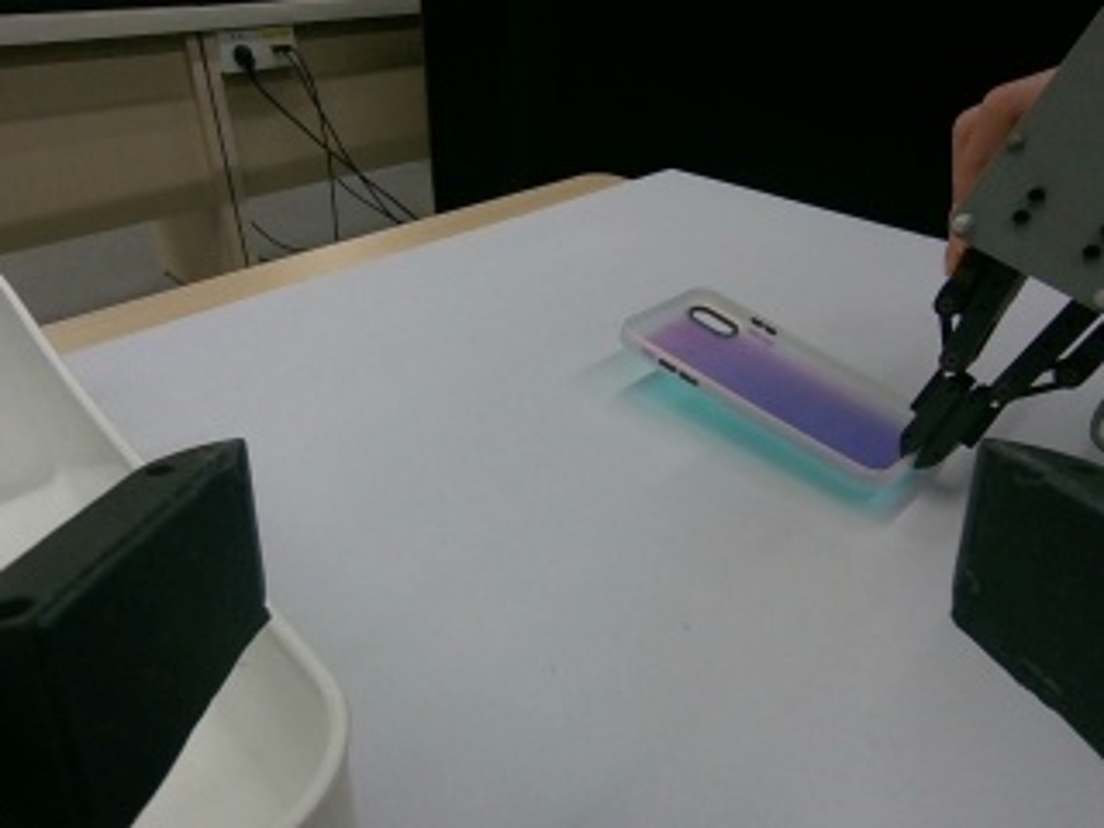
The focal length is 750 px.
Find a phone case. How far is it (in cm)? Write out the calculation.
Position in the image: (702, 336)
Endpoints: (649, 307), (898, 447)
Size in the image = sqrt((898 - 649)^2 + (447 - 307)^2) = 286 px
True size: about 13.9 cm
Distance from the camera = focal length * true size / size in the image = 750 * 13.9 / 286 = 36.5 cm
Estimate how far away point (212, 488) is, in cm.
8.0
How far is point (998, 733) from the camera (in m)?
0.227
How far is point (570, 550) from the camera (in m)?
0.288
